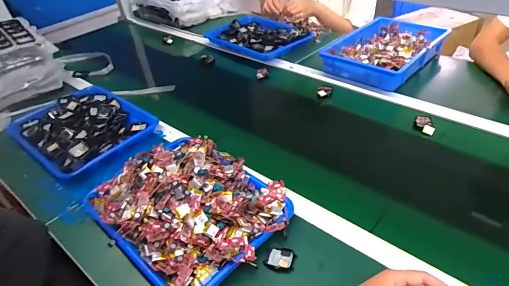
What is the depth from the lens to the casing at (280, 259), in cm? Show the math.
Opposite edges: (264, 259), (295, 259)
True size across the view: about 4.9 cm
Size in pixels = 295 - 264 = 31 px
Focal length: about 340 px
Depth = focal length * true size / size in pixels = 340 * 4.9 / 31 = 53.7 cm
